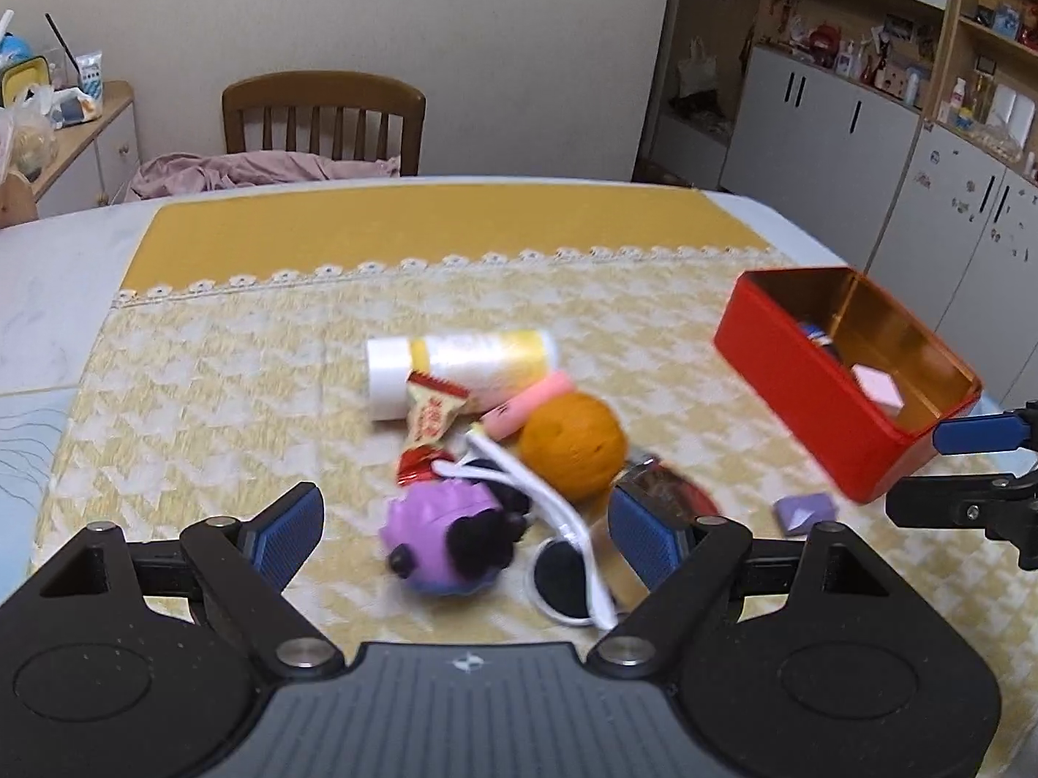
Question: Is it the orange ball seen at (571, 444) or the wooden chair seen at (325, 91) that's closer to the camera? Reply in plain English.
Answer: Out of the orange ball seen at (571, 444) and the wooden chair seen at (325, 91), closest to the camera is the orange ball.

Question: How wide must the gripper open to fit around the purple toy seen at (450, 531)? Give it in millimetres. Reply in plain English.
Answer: Edge to edge, the purple toy seen at (450, 531) spans 51 mm.

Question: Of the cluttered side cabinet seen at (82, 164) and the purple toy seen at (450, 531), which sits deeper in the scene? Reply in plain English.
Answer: Measured from the camera, the farther of the cluttered side cabinet seen at (82, 164) and the purple toy seen at (450, 531) is the cluttered side cabinet.

